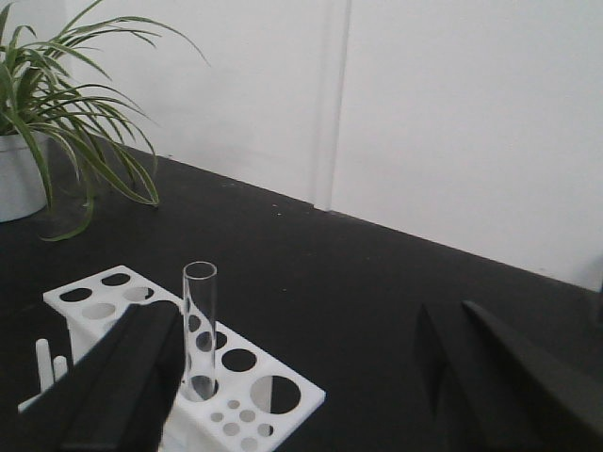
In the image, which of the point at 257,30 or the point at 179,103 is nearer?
the point at 257,30

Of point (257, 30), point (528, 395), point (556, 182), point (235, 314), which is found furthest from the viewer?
point (257, 30)

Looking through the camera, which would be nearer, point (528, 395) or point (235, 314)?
point (528, 395)

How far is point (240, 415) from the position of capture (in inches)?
10.56

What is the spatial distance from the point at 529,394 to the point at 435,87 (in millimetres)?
652

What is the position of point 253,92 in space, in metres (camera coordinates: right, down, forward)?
(-0.086, -0.216, 0.857)

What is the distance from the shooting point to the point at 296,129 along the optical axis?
0.830 metres

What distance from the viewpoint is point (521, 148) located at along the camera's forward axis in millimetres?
636

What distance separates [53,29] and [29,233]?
63.9 cm

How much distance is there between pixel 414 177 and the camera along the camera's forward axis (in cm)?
73.3

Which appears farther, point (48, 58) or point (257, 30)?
point (257, 30)

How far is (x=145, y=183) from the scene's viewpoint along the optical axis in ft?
2.604

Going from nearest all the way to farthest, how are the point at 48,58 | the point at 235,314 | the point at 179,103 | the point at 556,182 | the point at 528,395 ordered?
the point at 528,395 < the point at 235,314 < the point at 48,58 < the point at 556,182 < the point at 179,103

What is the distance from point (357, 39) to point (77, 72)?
753 mm

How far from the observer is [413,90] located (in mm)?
695

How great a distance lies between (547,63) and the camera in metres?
0.592

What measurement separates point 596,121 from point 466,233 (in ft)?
0.743

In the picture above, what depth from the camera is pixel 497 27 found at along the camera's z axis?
0.612 meters

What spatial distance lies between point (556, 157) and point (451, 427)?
619 mm

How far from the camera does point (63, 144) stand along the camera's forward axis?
1.961 feet

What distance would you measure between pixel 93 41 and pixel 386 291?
89.0 centimetres

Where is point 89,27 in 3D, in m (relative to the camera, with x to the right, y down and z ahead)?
(-0.307, -0.266, 0.685)

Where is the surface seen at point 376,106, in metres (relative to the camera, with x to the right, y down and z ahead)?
(0.119, -0.163, 0.735)
